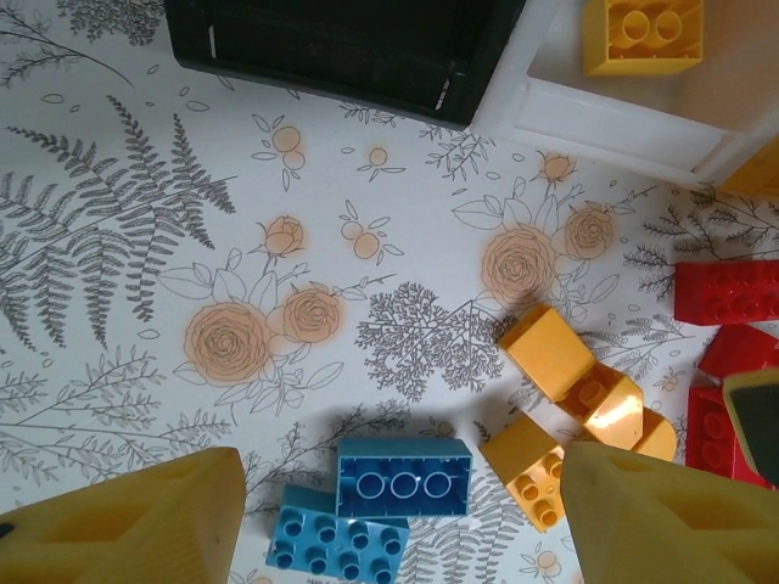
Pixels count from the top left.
Left or right in the image: which way should the blue lego at (314, 542) be moved to line up with the gripper?
Answer: right
If the white container at (685, 128) were moved to the right, would it end up farther from the gripper? Return a boolean.
Answer: True
Image-space vertical direction needed to move the white container at (685, 128) onto the blue lego at (314, 542): up or down?
Answer: down
If the yellow brick at (542, 343) were picked up and set down at the blue lego at (314, 542), which way would it have moved across the image: left or right?
Answer: left
